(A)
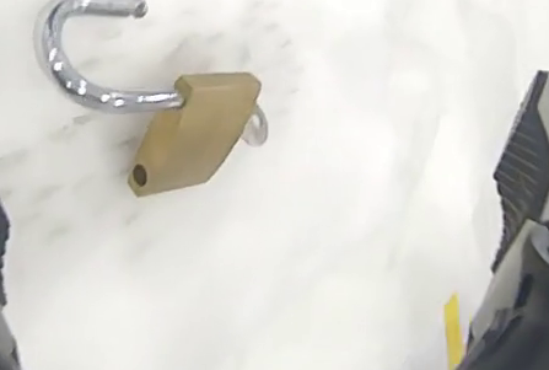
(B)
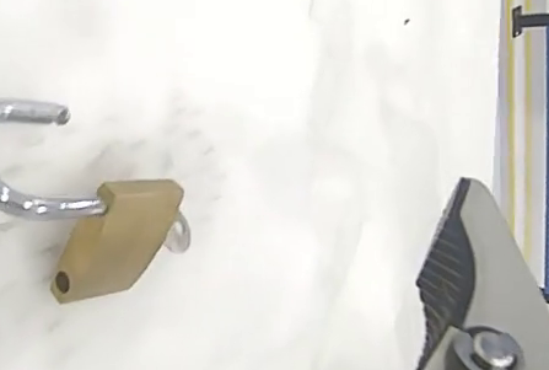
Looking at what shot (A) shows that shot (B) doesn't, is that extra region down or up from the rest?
Down.
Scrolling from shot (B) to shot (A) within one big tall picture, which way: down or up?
Down.
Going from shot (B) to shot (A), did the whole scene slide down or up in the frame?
Up.
